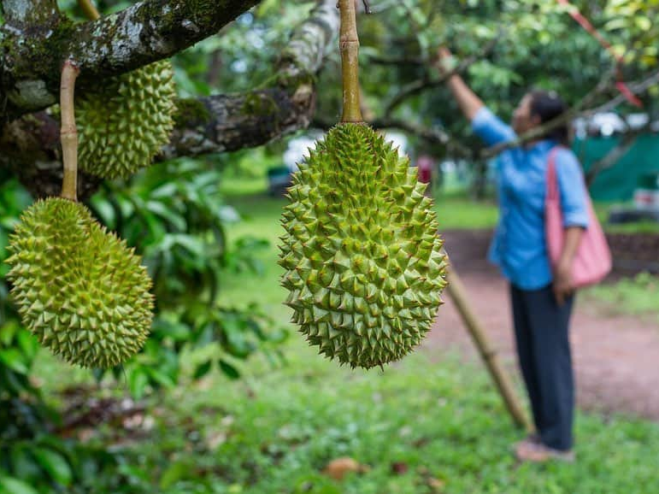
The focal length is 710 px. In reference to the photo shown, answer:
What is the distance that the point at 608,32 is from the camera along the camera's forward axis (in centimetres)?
744

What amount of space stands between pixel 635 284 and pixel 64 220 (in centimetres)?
796

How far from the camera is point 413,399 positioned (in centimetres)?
463

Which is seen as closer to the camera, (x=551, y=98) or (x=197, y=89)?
(x=197, y=89)

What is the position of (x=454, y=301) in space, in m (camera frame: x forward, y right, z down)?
(3.90, 0.69, 0.30)

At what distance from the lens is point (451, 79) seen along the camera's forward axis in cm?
392

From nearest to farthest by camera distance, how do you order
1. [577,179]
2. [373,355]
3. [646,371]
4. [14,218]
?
[373,355] → [14,218] → [577,179] → [646,371]

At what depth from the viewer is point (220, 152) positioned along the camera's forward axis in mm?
1519

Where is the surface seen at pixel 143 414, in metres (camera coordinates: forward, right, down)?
(4.38, -1.15, 1.04)

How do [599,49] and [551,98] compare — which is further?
[599,49]

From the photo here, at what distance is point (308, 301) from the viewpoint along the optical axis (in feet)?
3.45

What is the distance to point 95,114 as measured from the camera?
1.23m

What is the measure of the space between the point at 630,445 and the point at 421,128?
2095mm

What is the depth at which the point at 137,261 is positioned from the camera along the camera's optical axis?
122 centimetres

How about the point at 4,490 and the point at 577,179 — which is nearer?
the point at 4,490

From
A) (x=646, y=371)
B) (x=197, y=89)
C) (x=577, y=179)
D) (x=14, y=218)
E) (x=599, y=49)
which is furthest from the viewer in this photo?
(x=599, y=49)

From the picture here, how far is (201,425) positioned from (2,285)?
2.26m

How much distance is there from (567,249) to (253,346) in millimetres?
1659

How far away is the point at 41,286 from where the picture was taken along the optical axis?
1139mm

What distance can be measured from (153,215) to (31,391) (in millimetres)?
816

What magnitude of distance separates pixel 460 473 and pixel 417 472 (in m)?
0.23

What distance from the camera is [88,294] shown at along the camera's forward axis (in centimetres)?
114

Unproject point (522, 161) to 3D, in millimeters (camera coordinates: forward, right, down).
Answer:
(3760, 1032, -459)
